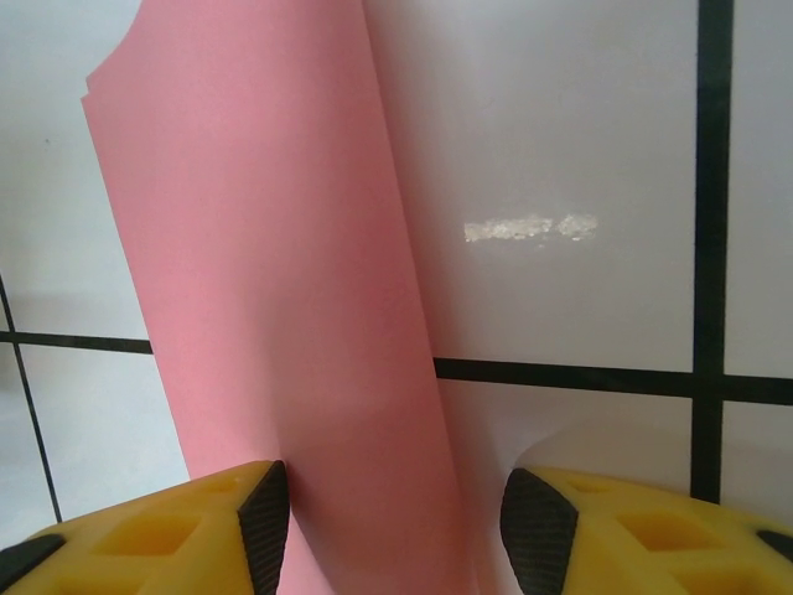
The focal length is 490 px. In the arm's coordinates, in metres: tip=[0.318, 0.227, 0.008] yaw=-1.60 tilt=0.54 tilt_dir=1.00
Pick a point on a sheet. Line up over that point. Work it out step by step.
Sheet: at (273, 273)
Where the gripper would land: (406, 483)
Gap right in the image ≈ -0.018 m
Gap up in the image ≈ 0.040 m
Image right, in the arm's axes = (cos(yaw), sin(yaw)) = (cos(-1.60), sin(-1.60)) = (-0.029, -1.000)
Image up, in the arm's axes = (-sin(yaw), cos(yaw)) = (1.000, -0.029)
Move = gap right · image right + gap up · image up = -0.018 · (-0.029, -1.000) + 0.040 · (1.000, -0.029) = (0.041, 0.017) m
Target = tip + move = (0.318, 0.227) + (0.041, 0.017) = (0.359, 0.244) m
Length of the move = √(0.041² + 0.017²) = 0.044 m
Lined up before moving (within 0.02 m)? 0.044 ≥ 0.02, so no
